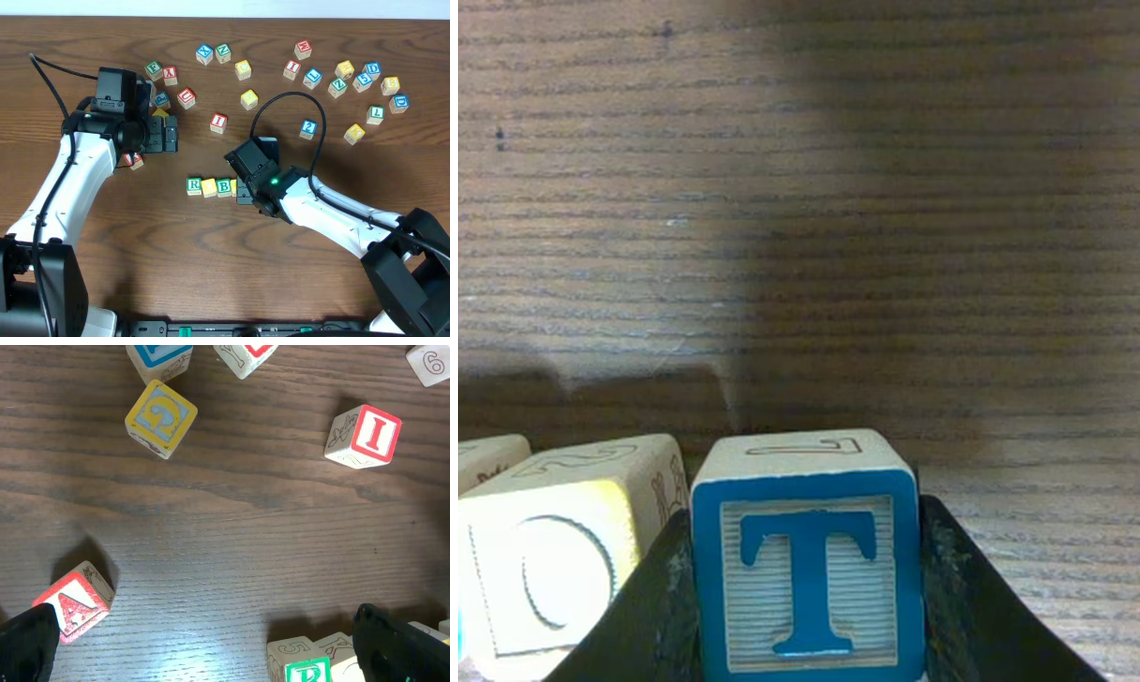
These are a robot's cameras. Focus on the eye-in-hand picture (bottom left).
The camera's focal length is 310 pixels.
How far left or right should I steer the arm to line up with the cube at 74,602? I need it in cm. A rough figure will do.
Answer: Left 7 cm
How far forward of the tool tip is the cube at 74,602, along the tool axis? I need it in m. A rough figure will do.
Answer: About 0.05 m
